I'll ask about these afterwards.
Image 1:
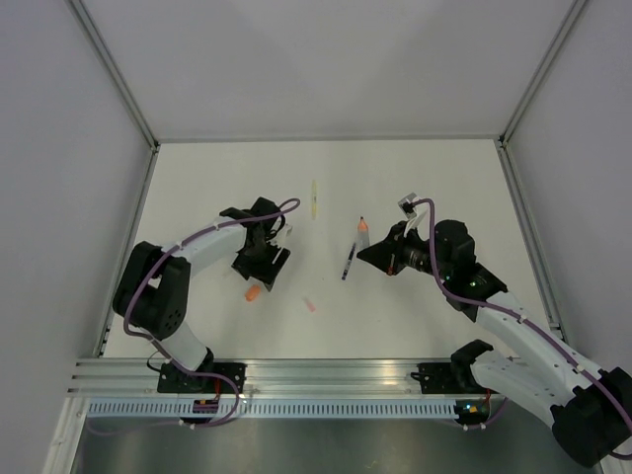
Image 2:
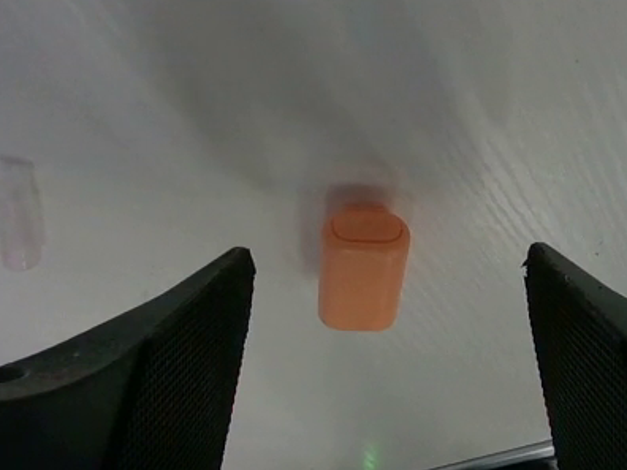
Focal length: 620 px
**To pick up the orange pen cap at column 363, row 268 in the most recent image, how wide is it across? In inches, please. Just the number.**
0.9

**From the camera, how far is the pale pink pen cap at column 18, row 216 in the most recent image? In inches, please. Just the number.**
6.7

